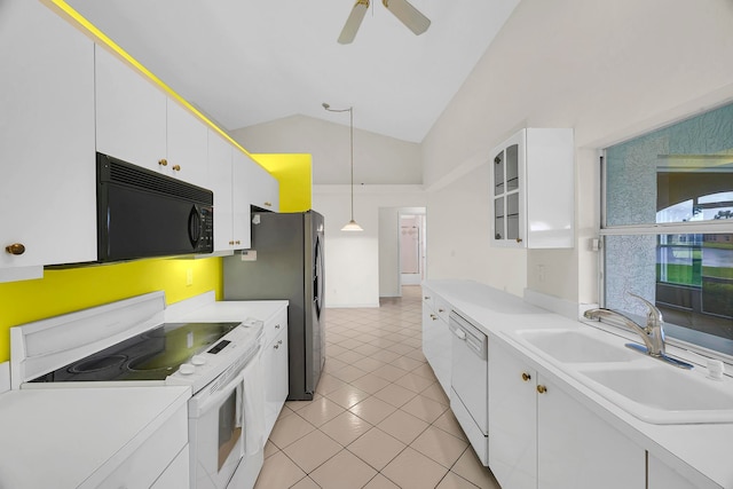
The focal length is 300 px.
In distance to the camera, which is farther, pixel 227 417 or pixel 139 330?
pixel 139 330

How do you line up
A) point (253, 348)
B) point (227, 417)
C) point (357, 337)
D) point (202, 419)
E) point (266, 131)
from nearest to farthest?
point (202, 419)
point (227, 417)
point (253, 348)
point (357, 337)
point (266, 131)

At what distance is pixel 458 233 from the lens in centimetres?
500

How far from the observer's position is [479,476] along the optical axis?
178 centimetres

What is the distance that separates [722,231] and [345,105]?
188 inches

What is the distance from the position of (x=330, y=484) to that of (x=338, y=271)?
14.7ft

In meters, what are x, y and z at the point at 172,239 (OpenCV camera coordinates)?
(-0.87, -0.02, 1.36)

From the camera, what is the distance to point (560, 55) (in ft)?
6.17

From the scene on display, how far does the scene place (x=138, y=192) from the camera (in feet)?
3.76

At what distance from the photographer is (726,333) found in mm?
1223

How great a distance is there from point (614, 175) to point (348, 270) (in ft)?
15.9

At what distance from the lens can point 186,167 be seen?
159 centimetres

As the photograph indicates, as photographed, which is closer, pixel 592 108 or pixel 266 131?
pixel 592 108

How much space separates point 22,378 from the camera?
1083 mm

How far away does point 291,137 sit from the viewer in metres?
5.95

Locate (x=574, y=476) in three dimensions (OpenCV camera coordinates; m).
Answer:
(0.70, 0.78, 1.01)

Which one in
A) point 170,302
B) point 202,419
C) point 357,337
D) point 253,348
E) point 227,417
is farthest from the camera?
point 357,337

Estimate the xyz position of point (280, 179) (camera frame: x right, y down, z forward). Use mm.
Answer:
(-1031, -778, 3617)

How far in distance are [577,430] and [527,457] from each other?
0.42 metres

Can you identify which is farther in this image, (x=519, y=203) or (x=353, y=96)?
(x=353, y=96)

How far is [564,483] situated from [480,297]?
155 centimetres

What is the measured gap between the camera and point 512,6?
2.40 meters

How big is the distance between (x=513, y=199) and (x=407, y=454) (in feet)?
5.96
